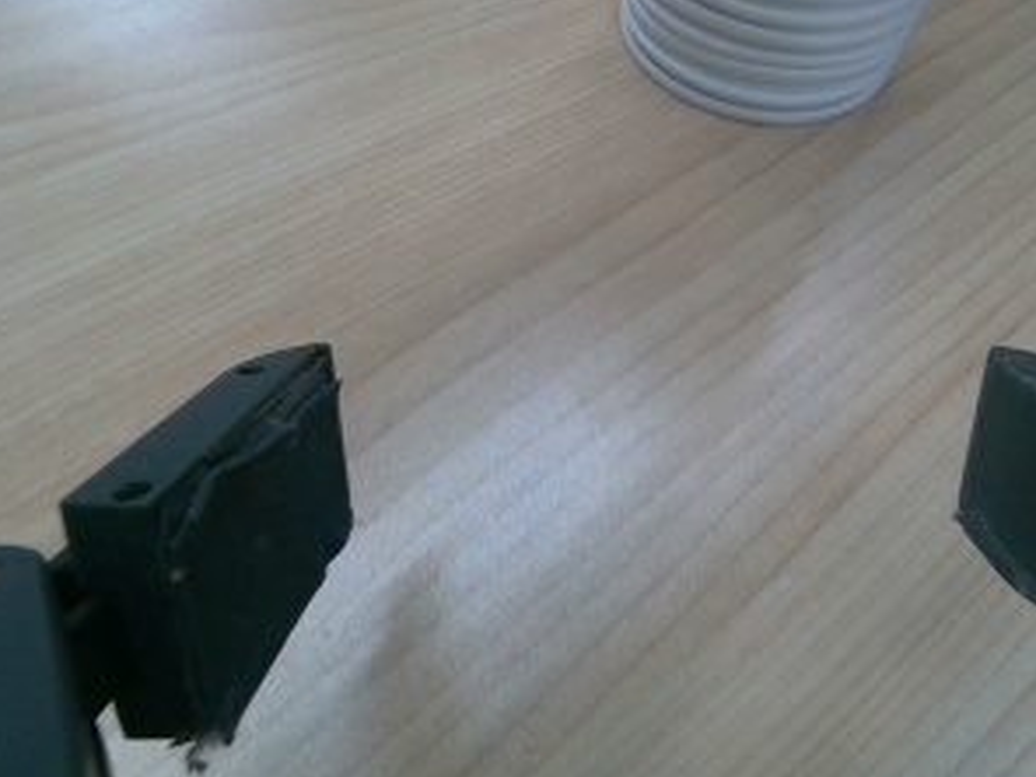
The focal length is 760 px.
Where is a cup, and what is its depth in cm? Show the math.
Position in the image: (764, 47)
Edge pixels: (631, 50), (901, 50)
Size in pixels = 901 − 631 = 270 px
True size ≈ 6.4 cm
Distance from the camera = focal length × true size / size in pixels = 760 × 6.4 / 270 = 18.0 cm
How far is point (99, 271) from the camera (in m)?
0.149
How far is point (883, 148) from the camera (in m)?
0.182
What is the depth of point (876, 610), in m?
0.128
